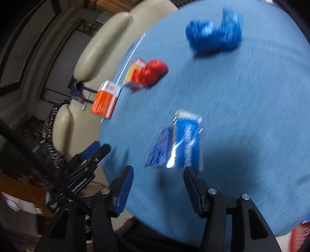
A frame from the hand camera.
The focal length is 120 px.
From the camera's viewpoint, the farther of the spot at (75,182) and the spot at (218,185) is the spot at (75,182).
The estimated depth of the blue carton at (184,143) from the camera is 13.3cm.
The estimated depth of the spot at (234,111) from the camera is 12.1cm.
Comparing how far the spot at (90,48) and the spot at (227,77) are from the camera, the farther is the spot at (90,48).
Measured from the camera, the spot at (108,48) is 49.3cm away.
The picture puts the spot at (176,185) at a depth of 15.1cm.
